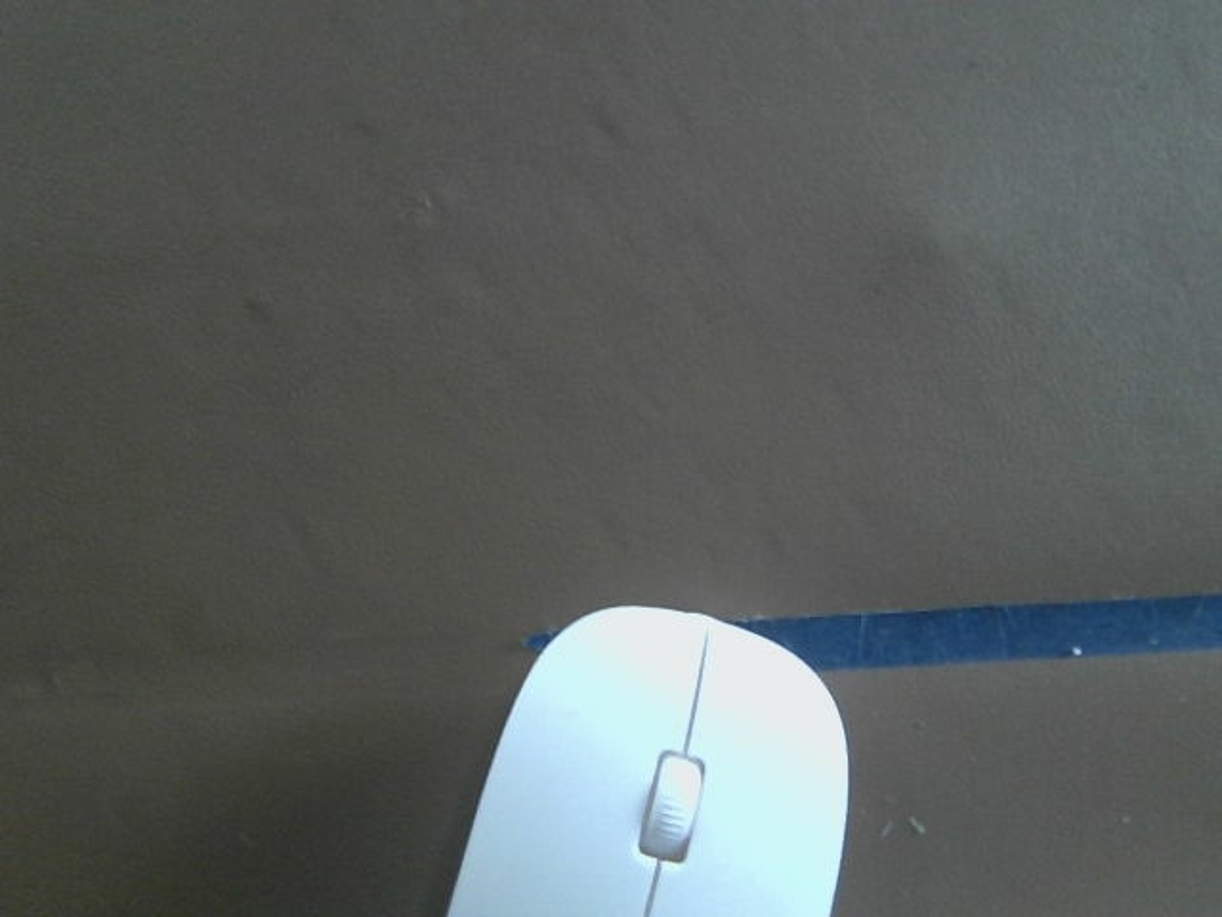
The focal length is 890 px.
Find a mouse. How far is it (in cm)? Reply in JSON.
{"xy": [659, 786], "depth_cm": 13.1}
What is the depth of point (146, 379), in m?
0.15
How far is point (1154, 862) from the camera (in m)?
0.16
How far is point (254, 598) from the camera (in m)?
0.15
